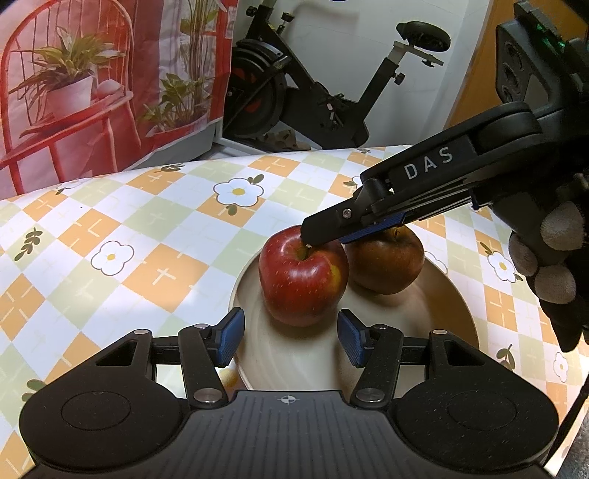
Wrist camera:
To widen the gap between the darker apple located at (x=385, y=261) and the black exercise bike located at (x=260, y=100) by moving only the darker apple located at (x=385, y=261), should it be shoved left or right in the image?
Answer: right
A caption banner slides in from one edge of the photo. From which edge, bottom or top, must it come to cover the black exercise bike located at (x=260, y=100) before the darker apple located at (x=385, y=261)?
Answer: top
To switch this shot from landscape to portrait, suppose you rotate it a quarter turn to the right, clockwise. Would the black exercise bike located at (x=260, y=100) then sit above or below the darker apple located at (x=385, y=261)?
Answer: above
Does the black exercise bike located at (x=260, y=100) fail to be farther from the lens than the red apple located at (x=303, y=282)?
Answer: no
